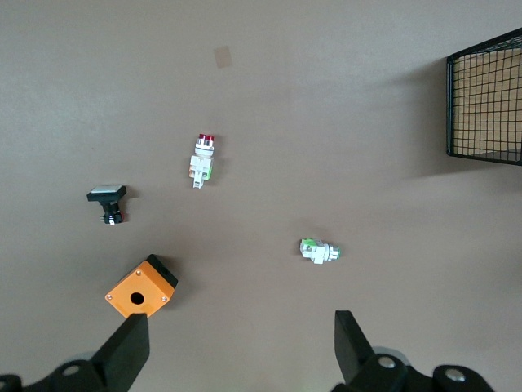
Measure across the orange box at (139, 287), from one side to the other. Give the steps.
True span ~ 7.4 cm
Opposite edges: (127, 274), (159, 309)
Apparent span = sqrt((159 - 127)**2 + (309 - 274)**2) = 47 px
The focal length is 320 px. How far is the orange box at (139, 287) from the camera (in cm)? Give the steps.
Depth = focal length * true span / apparent span = 320 * 7.4 / 47 = 50.4 cm
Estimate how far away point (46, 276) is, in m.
0.551
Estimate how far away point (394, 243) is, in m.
0.559
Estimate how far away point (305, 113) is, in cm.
50.3
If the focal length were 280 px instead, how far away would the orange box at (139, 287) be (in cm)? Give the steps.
Depth = focal length * true span / apparent span = 280 * 7.4 / 47 = 44.1 cm
